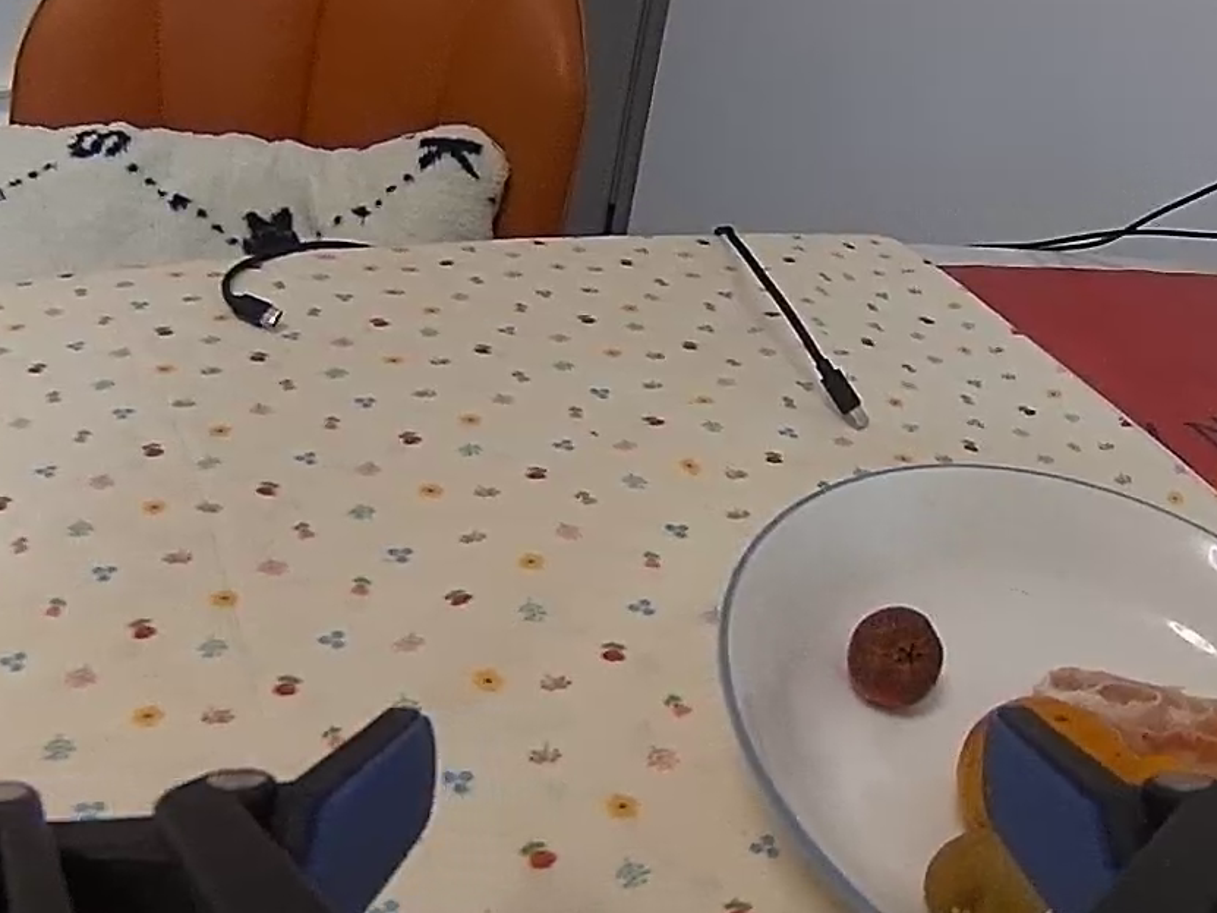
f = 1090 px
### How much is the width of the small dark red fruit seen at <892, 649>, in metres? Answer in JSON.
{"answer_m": 0.025}

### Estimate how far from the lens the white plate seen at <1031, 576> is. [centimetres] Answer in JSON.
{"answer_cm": 33.2}

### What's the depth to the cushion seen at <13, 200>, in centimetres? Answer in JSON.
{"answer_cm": 65.3}

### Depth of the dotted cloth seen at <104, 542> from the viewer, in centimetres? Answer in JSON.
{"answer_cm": 28.5}

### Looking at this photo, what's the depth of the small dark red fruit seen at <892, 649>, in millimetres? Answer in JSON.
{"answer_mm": 279}

